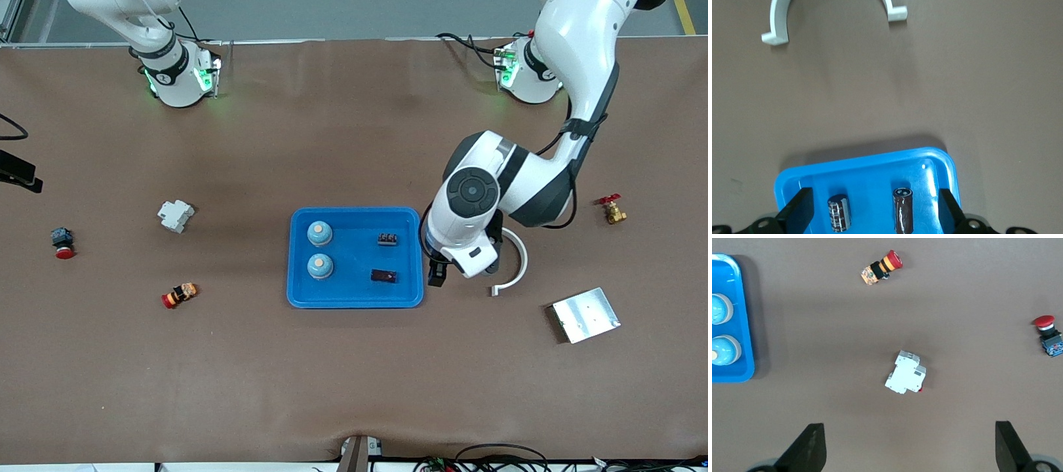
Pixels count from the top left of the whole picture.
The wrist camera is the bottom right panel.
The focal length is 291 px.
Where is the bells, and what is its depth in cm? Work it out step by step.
Pixel: (713, 308)
Edge pixels: (713, 293), (713, 324)
Apparent span = 324 − 293 = 31 px
Physical span ≈ 6.2 cm
Depth = focal length × physical span ÷ apparent span = 291 × 6.2 ÷ 31 = 58.2 cm
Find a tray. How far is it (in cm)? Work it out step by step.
Pixel: (733, 374)
Edge pixels: (721, 254), (721, 382)
Apparent span = 382 − 254 = 128 px
Physical span ≈ 26.6 cm
Depth = focal length × physical span ÷ apparent span = 291 × 26.6 ÷ 128 = 60.5 cm
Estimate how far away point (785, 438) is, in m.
0.662
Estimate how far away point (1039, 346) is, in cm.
59.7
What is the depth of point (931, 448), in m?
0.655
